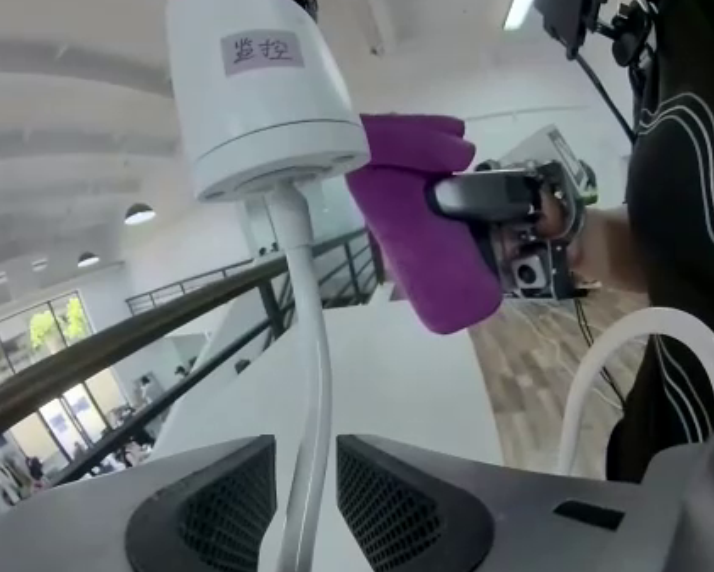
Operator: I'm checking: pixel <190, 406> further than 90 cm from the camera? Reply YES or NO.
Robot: YES
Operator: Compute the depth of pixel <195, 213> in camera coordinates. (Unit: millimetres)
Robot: 4876 mm
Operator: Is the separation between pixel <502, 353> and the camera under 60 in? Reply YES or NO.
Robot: NO
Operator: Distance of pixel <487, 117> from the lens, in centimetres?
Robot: 331.3 cm
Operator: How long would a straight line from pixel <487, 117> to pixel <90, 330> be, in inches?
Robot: 385.7 in
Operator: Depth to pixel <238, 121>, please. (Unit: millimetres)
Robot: 79 mm
